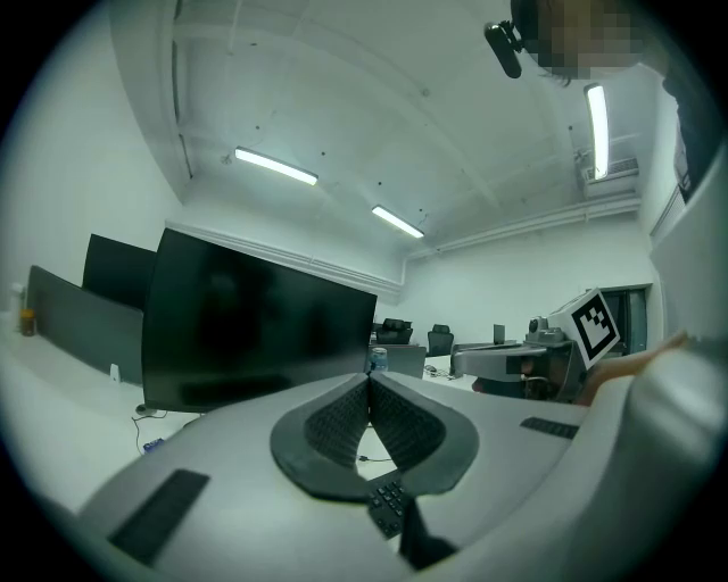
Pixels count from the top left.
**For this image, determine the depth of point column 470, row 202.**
~9.0 feet

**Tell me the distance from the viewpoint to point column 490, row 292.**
~9.2 feet

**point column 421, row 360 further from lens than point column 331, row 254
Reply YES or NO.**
NO

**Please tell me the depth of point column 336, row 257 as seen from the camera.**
~12.0 feet

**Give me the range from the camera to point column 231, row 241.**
~8.4 feet

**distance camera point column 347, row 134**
~6.3 feet

